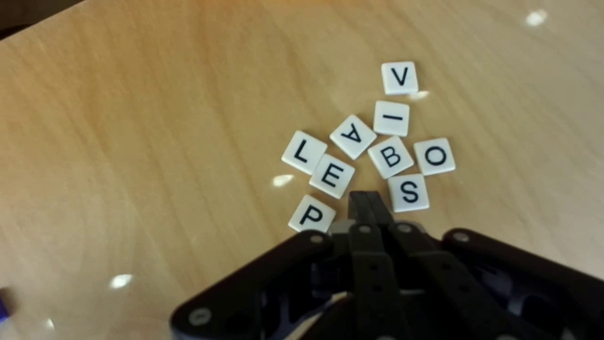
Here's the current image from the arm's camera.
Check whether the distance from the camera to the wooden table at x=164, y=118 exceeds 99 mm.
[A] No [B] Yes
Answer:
B
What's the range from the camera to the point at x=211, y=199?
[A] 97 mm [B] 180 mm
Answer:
B
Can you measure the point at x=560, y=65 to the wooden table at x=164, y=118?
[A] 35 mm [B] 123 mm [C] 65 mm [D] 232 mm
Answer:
D
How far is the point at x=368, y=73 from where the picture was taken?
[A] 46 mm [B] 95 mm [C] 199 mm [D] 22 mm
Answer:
C
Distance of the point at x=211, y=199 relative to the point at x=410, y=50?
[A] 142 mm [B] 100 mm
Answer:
A
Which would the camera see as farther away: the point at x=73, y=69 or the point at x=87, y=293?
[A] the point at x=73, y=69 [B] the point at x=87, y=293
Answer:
A
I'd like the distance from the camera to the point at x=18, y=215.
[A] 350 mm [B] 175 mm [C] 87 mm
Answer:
B
